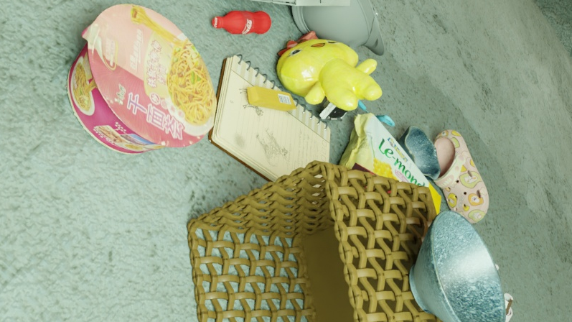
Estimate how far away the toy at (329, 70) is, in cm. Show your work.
Endpoints: (276, 68), (381, 87)
Physical size ≈ 16.6 cm
Size in the image = √((381 - 276)² + (87 - 68)²) = 107 px
Focal length ≈ 660 px
Depth = focal length · physical size / size in the image = 660 · 16.6 / 107 = 102.4 cm
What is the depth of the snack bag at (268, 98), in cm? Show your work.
Endpoints: (246, 94), (295, 102)
Physical size ≈ 7.2 cm
Size in the image = √((295 - 246)² + (102 - 94)²) = 50 px
Depth = focal length · physical size / size in the image = 660 · 7.2 / 50 = 95.0 cm
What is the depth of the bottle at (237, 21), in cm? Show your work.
Endpoints: (211, 22), (271, 22)
Physical size ≈ 9.3 cm
Size in the image = 271 - 211 = 60 px
Depth = focal length · physical size / size in the image = 660 · 9.3 / 60 = 102.3 cm
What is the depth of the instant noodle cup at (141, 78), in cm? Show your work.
Endpoints: (67, 87), (213, 87)
Physical size ≈ 16.9 cm
Size in the image = 213 - 67 = 146 px
Depth = focal length · physical size / size in the image = 660 · 16.9 / 146 = 76.4 cm
